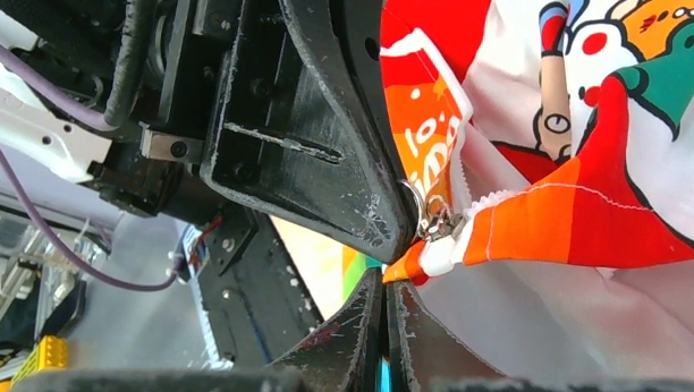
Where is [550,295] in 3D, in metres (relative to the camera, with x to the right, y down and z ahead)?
(0.108, 0.053, 0.249)

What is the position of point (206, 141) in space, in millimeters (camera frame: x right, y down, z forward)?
(-50, -20, 184)

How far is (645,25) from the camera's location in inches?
8.49

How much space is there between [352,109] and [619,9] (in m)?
0.17

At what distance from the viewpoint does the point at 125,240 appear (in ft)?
2.65

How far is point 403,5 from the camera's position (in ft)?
1.42

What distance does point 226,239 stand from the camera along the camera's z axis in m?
0.53

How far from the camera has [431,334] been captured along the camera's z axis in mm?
91

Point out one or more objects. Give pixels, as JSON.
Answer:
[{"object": "slider", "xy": [433, 215]}]

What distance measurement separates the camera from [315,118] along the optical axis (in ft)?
0.54

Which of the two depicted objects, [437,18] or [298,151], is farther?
[437,18]

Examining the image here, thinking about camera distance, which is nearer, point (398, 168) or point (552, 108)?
point (398, 168)

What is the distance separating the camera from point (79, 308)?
82.9 centimetres

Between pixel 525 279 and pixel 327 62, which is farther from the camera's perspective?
pixel 525 279

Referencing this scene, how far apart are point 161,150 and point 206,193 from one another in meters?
0.39

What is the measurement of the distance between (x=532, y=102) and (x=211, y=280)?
38.2cm

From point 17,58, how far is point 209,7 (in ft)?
0.55

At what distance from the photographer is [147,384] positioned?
0.112 feet
